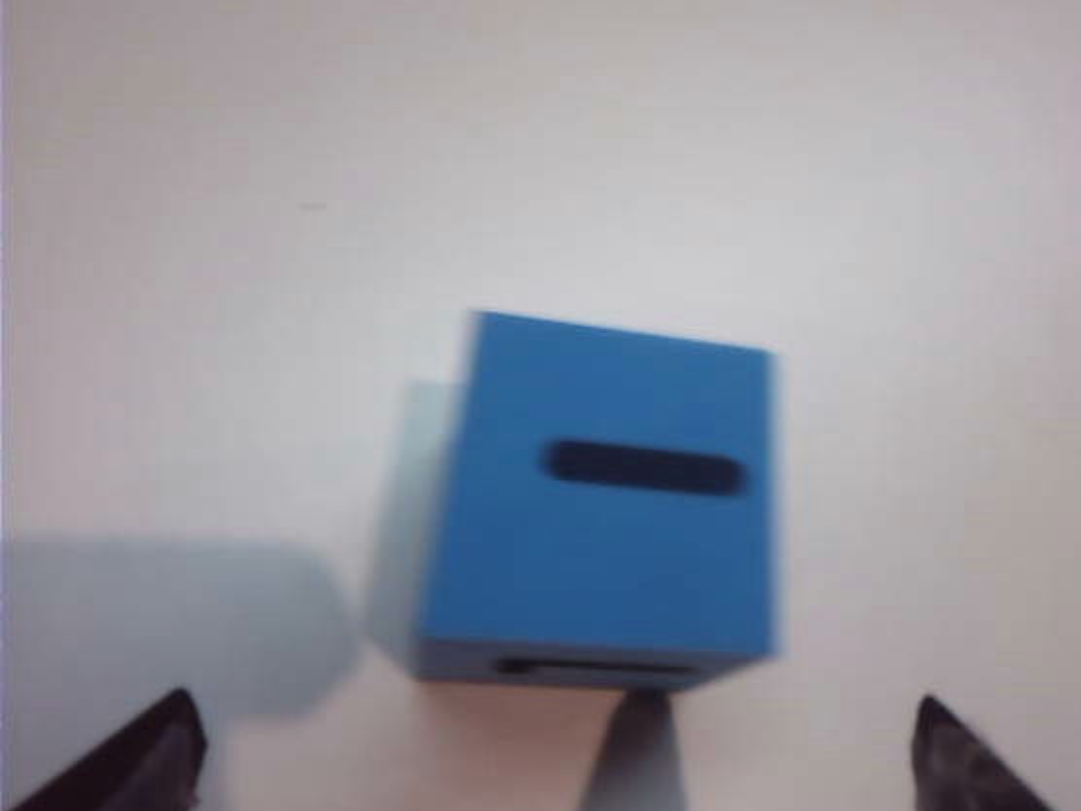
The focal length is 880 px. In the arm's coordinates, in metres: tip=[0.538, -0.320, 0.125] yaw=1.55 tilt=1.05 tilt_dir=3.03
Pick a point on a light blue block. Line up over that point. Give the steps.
Light blue block: pixel (601, 498)
Spot straight below the gripper: (511, 793)
Gap right in the image ≈ 0.006 m
Gap up in the image ≈ 0.034 m
Image right, in the arm's axes = (cos(yaw), sin(yaw)) = (cos(1.55), sin(1.55)) = (0.021, 1.000)
Image up, in the arm's axes = (-sin(yaw), cos(yaw)) = (-1.000, 0.021)
Move = gap right × image right + gap up × image up = 0.006 × (0.021, 1.000) + 0.034 × (-1.000, 0.021) = (-0.034, 0.007) m
Target = tip + move = (0.538, -0.320) + (-0.034, 0.007) = (0.504, -0.313) m
Length of the move = √((-0.034)² + 0.007²) = 0.035 m
Lined up before the move (within 0.02 m)? 0.035 ≥ 0.02, so no
